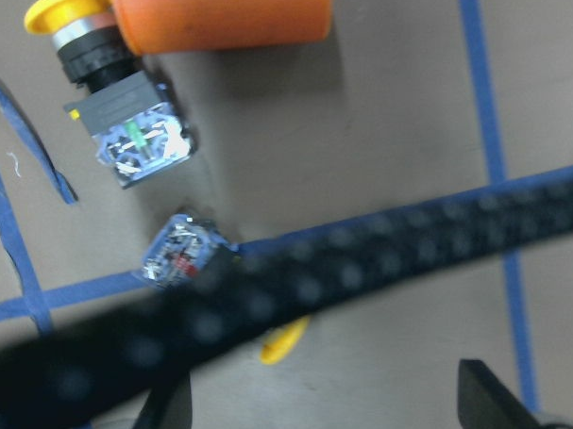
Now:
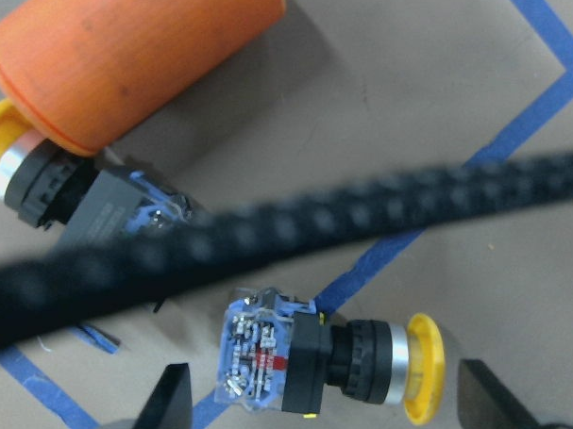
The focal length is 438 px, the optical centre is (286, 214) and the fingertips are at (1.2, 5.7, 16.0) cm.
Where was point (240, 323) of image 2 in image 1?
[178, 230]
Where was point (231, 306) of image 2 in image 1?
[177, 216]
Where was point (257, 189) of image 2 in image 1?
[239, 146]
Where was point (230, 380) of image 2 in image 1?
[150, 265]
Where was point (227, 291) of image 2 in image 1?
[179, 205]
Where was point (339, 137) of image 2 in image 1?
[316, 142]
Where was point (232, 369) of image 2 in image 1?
[156, 257]
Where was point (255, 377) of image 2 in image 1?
[169, 271]
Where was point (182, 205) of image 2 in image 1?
[182, 127]
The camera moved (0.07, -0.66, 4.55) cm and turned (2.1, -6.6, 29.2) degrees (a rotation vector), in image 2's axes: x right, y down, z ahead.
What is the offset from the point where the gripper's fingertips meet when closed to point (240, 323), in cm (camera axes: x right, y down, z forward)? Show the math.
In image 1: (178, 230)
Lens distortion: small
Without the rotation = (178, 230) rotated by (-2.1, 6.6, -29.2) degrees = (253, 282)
Disparity in y = 282 - 323 = -41 px
Pixels from centre = 282 - 214 = 68 px
Depth = (focal length * move down - pixels from centre * move ahead) / disparity = (438 * (-0.66) - 68 * 4.55) / (-41) = (-289.08 - 309.4) / (-41) = -598.48 / (-41) = 14.6 cm
Right of the camera = (x - centre x) * depth / focal length = (240 - 286) * 14.6 / 438 = -1.5 cm
Down from the camera = (y - centre y) * depth / focal length = (323 - 214) * 14.6 / 438 = 3.6 cm
From the fingertips = (right, down, depth) - fingertips = (-1.5, 3.6, 14.6) - (1.2, 5.7, 16.0) = (-2.7, -2.1, -1.4) cm
If I closed now, would that point be between the fingertips? no
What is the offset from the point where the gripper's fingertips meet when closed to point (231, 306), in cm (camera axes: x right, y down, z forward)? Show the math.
In image 1: (177, 216)
Lens distortion: small
Without the rotation = (177, 216) rotated by (-2.1, 6.6, -29.2) degrees = (245, 271)
Disparity in y = 271 - 306 = -35 px
Pixels from centre = 271 - 214 = 57 px
Depth = (focal length * move down - pixels from centre * move ahead) / disparity = (438 * (-0.66) - 57 * 4.55) / (-35) = (-289.08 - 259.35) / (-35) = -548.43 / (-35) = 15.7 cm
Right of the camera = (x - centre x) * depth / focal length = (231 - 286) * 15.7 / 438 = -2.0 cm
Down from the camera = (y - centre y) * depth / focal length = (306 - 214) * 15.7 / 438 = 3.3 cm
From the fingertips = (right, down, depth) - fingertips = (-2.0, 3.3, 15.7) - (1.2, 5.7, 16.0) = (-3.2, -2.4, -0.3) cm
If I closed now, would that point be between the fingertips? no
